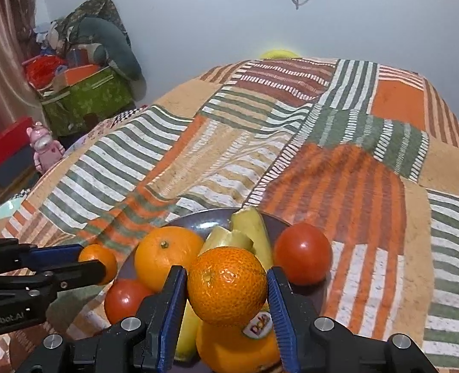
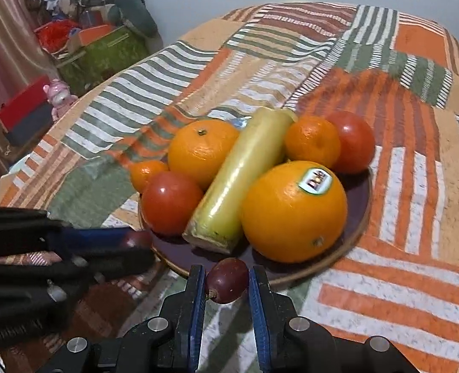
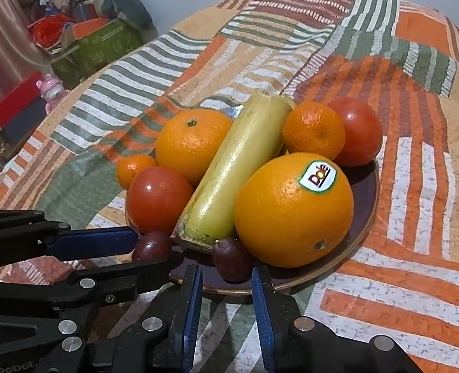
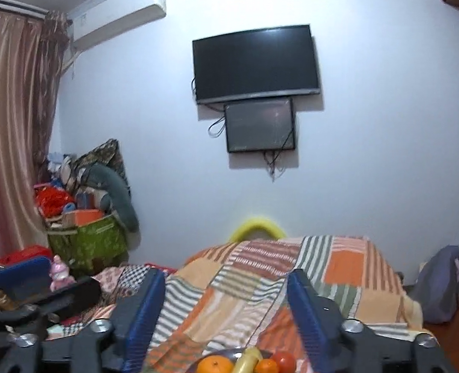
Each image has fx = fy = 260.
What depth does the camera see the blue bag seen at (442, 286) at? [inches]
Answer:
41.1
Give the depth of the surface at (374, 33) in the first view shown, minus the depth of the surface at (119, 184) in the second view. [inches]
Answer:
26.3
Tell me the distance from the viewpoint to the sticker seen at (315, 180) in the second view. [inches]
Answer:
5.0
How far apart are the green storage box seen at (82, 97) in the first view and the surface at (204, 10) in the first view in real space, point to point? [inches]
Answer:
31.5
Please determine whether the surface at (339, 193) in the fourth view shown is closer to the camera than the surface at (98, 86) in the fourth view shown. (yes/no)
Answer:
yes
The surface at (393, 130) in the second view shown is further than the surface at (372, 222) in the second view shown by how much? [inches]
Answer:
2.3
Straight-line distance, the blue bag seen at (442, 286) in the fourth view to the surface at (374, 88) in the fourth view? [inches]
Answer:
46.8
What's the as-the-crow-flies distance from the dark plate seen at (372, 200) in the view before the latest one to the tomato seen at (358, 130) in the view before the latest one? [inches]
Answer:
1.8
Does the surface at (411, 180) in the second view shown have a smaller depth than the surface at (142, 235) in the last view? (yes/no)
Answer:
yes
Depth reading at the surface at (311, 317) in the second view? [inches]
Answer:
5.4
